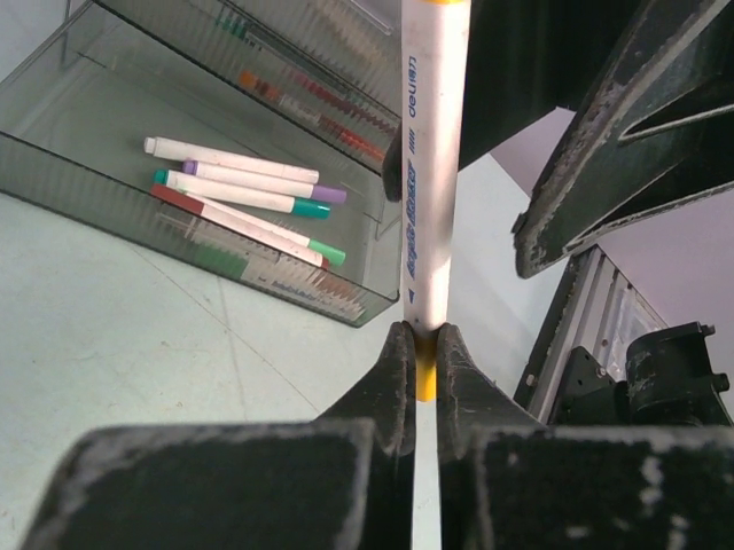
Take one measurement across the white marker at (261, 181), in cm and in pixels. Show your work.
Actual size: about 12.2 cm
Edges: (182, 166), (345, 198)
Size in pixels = sqrt((345 - 182)^2 + (198 - 166)^2) = 166 px
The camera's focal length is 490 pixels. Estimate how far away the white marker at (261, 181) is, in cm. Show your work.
Distance = focal length * actual size / size in pixels = 490 * 12.2 / 166 = 36.0 cm
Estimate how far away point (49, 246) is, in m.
0.27
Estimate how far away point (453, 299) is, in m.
0.46
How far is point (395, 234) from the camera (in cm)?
43.8
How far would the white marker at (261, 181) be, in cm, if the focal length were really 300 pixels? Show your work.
Distance = focal length * actual size / size in pixels = 300 * 12.2 / 166 = 22.0 cm
